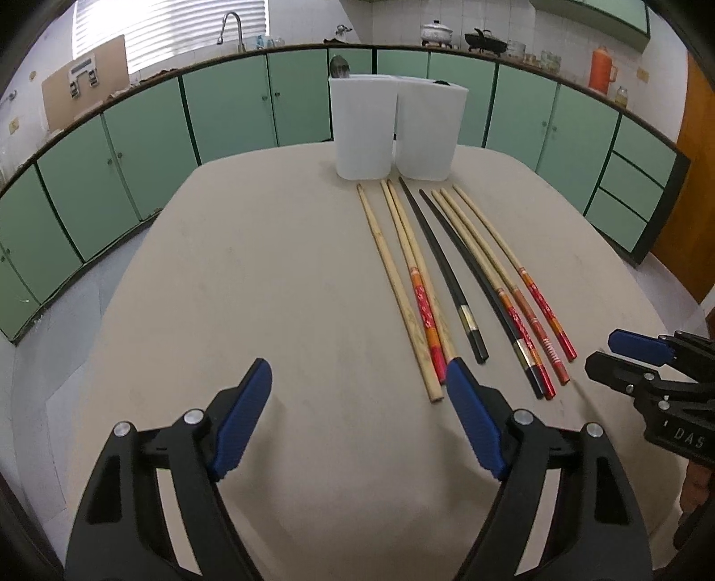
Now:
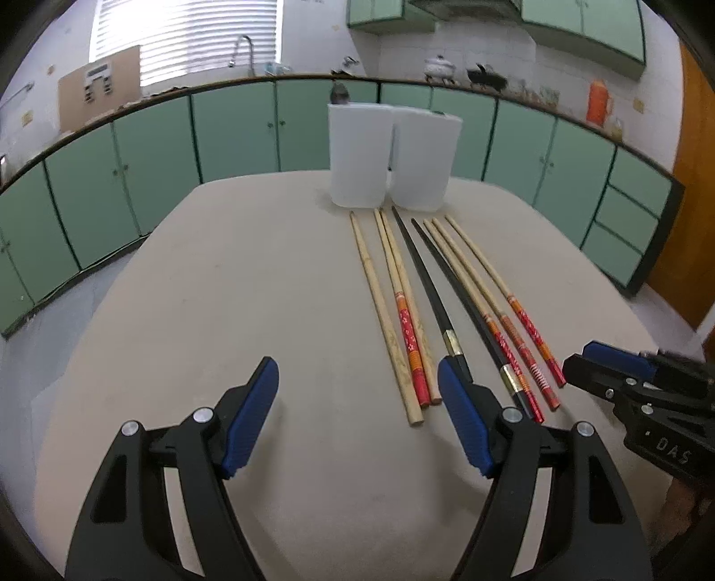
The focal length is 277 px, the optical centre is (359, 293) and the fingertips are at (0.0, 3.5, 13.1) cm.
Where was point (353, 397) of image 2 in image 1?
[374, 377]
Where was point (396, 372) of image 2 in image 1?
[414, 349]
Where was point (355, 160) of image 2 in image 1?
[360, 132]
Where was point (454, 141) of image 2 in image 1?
[460, 110]
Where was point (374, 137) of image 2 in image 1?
[378, 108]
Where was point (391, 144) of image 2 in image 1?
[395, 114]
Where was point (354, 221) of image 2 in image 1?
[361, 194]
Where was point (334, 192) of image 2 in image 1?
[339, 165]
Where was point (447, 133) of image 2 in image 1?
[453, 103]
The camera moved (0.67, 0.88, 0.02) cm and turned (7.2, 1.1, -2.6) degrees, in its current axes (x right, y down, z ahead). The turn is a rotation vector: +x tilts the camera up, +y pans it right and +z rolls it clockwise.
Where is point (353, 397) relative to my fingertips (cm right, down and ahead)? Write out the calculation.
In image 1: (374, 377)
Lens distortion: too large to triangulate
Depth ≈ 13.9 cm
Right of the camera ≈ -0.3 cm
Down from the camera ≈ 5.5 cm
Offset = (right, down, depth) - fingertips = (-0.3, 5.5, 13.9) - (0.0, 3.5, 13.1) = (-0.3, 2.0, 0.8) cm
Is that point where the fingertips would close? no
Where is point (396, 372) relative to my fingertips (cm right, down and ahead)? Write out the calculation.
In image 1: (414, 349)
Lens distortion: too large to triangulate
Depth ≈ 15.1 cm
Right of the camera ≈ 2.1 cm
Down from the camera ≈ 4.5 cm
Offset = (right, down, depth) - fingertips = (2.1, 4.5, 15.1) - (0.0, 3.5, 13.1) = (2.1, 1.0, 2.0) cm
Is that point where the fingertips would close? no
